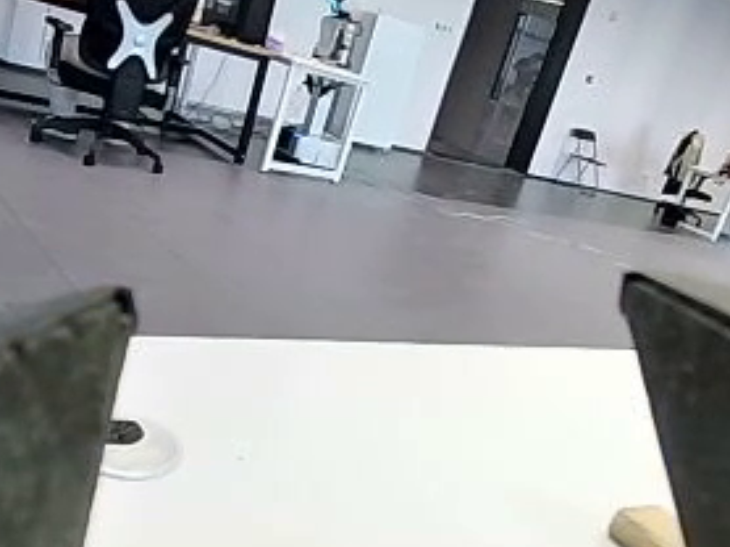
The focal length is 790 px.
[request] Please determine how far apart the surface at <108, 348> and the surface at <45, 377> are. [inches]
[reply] 0.6 inches
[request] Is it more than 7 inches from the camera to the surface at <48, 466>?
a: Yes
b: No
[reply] b: No
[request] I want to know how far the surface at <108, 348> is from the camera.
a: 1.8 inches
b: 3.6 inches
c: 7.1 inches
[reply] b: 3.6 inches
